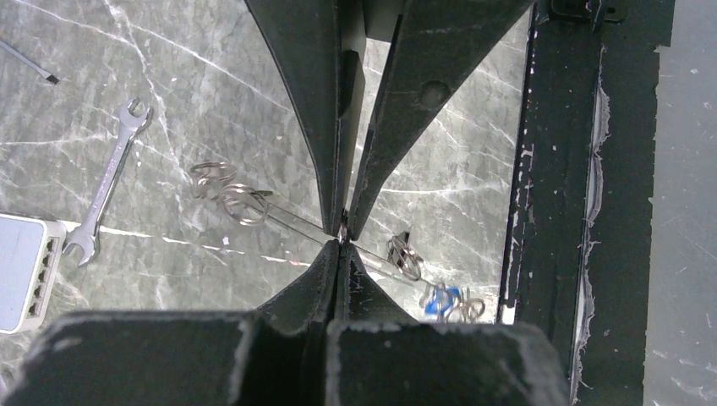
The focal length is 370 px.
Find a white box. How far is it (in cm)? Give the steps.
Position in the image: (30, 236)
Edges: (33, 218), (33, 328)
Span in the image = 328 - 218 = 110 px
Actual span ~ 10.3 cm
Distance = focal length * actual span / span in the image = 370 * 10.3 / 110 = 34.6 cm
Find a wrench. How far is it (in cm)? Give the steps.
Position in the image: (83, 236)
Edges: (81, 247), (135, 116)
Span in the image = sqrt((135 - 81)**2 + (247 - 116)**2) = 142 px
Actual span ~ 13.9 cm
Distance = focal length * actual span / span in the image = 370 * 13.9 / 142 = 36.2 cm
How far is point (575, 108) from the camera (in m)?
0.337
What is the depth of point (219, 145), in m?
0.360
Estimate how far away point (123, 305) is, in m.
0.342
